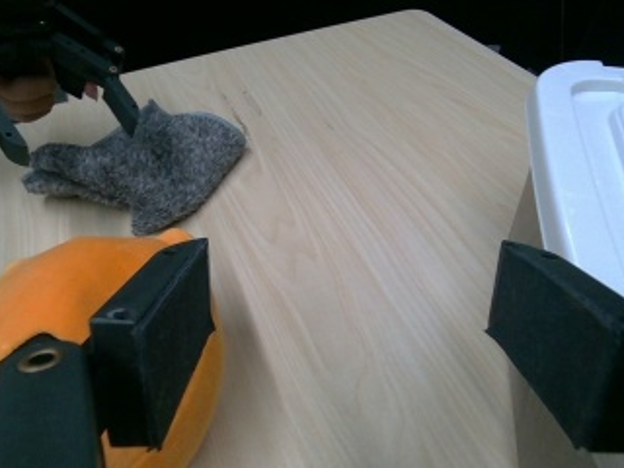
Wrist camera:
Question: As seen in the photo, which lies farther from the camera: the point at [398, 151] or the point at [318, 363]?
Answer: The point at [398, 151] is further.

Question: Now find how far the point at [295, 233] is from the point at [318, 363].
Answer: Just about 0.112 m.

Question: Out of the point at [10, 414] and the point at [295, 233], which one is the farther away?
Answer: The point at [295, 233] is further.

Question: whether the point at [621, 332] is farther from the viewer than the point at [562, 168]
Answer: No.

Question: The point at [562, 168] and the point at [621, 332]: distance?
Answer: About 0.132 m, straight-line.

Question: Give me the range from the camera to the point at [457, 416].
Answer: It's 0.238 m away.

